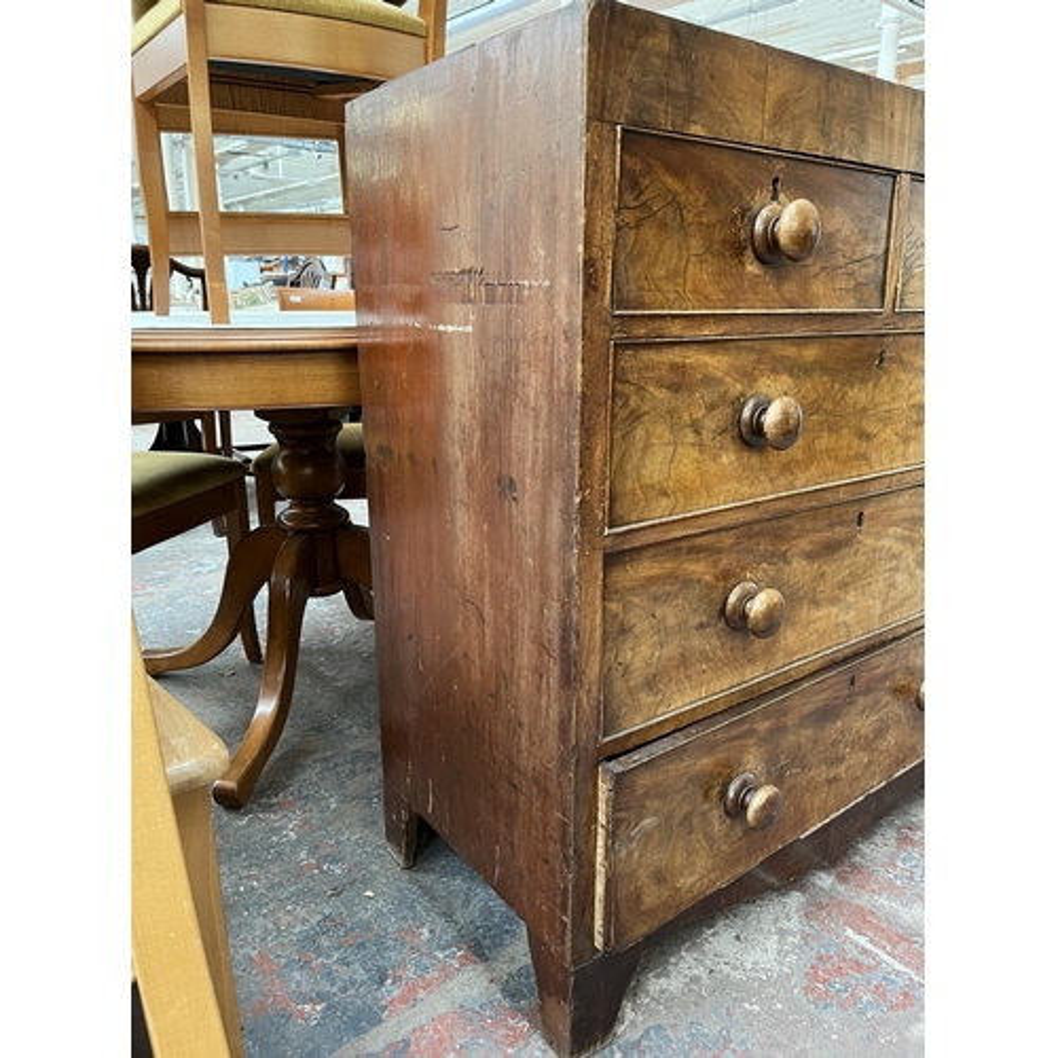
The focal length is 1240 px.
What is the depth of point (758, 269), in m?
1.498
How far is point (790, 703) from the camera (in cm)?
167.1
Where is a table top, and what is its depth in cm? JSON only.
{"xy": [244, 362], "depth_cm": 181.6}
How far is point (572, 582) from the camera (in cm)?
144.8
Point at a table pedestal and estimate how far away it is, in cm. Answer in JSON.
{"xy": [288, 574], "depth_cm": 226.4}
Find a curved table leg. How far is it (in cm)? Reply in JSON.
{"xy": [276, 669], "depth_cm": 222.1}
